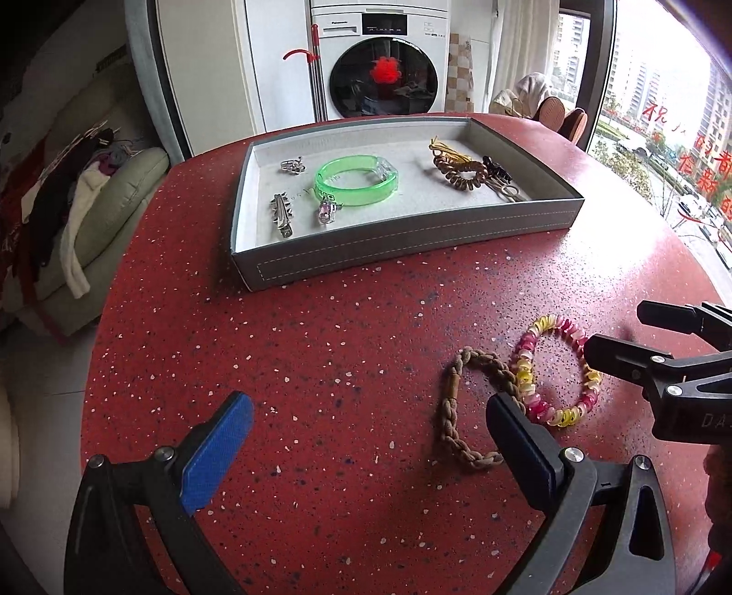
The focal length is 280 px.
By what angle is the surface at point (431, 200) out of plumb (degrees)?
about 89°
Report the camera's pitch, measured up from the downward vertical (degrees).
about 38°
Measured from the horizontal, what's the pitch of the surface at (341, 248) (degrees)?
about 86°
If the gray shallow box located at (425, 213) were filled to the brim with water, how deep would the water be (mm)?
about 32 mm
